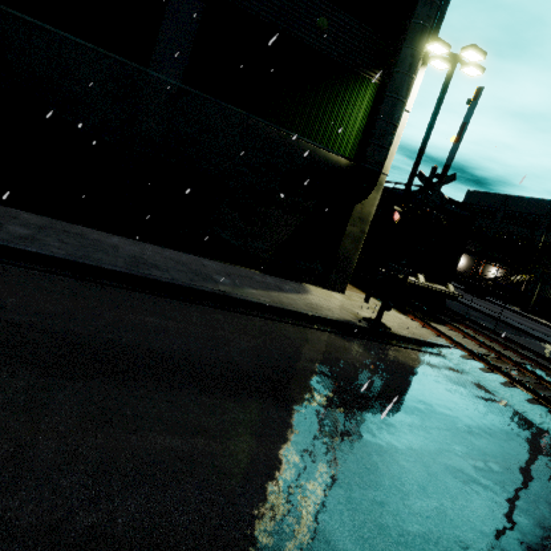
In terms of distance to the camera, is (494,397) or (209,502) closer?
(209,502)

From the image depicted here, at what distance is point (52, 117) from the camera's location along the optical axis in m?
12.5

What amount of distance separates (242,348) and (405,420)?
3.29 meters

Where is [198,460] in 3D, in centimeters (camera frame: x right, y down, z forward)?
(-81, 199, 477)

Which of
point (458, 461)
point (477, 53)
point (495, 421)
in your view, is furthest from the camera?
point (477, 53)

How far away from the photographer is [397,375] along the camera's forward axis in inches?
387

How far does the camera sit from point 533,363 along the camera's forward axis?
50.5 feet

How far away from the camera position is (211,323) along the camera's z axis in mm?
9250

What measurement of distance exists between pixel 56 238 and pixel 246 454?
323 inches

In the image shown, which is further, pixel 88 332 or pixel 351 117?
pixel 351 117

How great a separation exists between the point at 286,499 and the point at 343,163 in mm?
12988

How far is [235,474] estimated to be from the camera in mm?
4709

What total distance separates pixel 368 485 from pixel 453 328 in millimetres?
13199

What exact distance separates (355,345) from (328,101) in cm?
879

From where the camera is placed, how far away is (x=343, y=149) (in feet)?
50.4

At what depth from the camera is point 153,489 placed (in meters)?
4.17

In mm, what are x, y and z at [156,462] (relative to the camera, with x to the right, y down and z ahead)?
(-1192, 1897, 4532)

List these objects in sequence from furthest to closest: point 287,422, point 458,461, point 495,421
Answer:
point 495,421
point 458,461
point 287,422

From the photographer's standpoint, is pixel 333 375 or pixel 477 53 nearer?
pixel 333 375

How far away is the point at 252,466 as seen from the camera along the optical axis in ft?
16.2

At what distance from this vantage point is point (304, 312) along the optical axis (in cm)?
1160

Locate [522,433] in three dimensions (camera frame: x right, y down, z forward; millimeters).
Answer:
(5232, 3334, 8647)

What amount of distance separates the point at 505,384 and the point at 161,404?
32.3 ft
